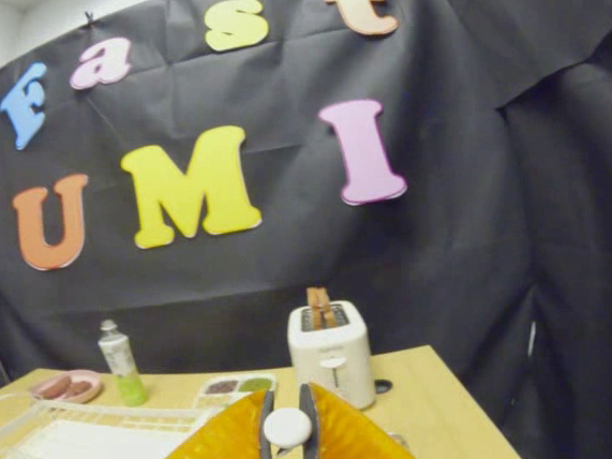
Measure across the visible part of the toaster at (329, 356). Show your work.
Actual span: about 12.0 cm
Edge pixels: (292, 361), (369, 352)
Span in pixels = sqrt((369 - 292)^2 + (361 - 352)^2) = 78 px
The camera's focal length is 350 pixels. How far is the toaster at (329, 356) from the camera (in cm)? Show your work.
Distance = focal length * actual span / span in pixels = 350 * 12.0 / 78 = 53.8 cm
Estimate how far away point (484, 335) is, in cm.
82.0
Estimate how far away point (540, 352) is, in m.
0.74
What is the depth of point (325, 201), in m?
0.84
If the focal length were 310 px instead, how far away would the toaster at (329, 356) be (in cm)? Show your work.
Distance = focal length * actual span / span in pixels = 310 * 12.0 / 78 = 47.7 cm
